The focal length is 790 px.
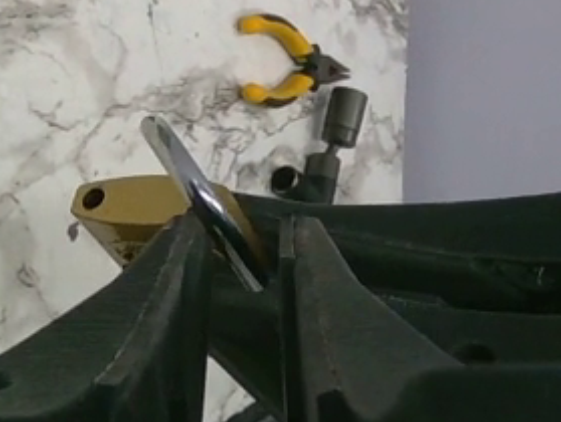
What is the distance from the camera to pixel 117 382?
0.07m

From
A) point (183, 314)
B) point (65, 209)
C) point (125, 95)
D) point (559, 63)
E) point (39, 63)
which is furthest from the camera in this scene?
point (559, 63)

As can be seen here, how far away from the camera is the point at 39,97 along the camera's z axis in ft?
1.14

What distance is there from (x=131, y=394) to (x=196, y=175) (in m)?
0.09

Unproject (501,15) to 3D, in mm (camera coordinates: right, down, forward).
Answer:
(209, -185, 729)

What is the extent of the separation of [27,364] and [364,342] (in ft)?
0.12

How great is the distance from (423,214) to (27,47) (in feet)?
0.71

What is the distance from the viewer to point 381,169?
2.351 feet

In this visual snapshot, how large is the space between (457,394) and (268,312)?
0.482 ft

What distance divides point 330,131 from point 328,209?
0.39 metres

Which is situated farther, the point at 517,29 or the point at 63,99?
the point at 517,29

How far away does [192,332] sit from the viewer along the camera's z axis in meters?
0.13

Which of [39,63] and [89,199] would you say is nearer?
[89,199]

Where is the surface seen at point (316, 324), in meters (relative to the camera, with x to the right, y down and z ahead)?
(0.004, 0.013, 0.094)

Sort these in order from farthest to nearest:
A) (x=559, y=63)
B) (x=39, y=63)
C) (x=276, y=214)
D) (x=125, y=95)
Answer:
(x=559, y=63) > (x=125, y=95) > (x=39, y=63) > (x=276, y=214)

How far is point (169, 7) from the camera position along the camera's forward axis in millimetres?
422

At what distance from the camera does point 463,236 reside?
0.614 ft

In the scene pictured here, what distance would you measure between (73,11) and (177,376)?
0.922 ft

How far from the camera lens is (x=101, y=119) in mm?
384

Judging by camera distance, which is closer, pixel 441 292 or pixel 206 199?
pixel 206 199

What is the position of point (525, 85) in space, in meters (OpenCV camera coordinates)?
(0.229, -0.117, 0.726)

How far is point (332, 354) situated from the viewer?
0.275 feet

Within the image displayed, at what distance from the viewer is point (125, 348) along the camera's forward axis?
8.6 cm
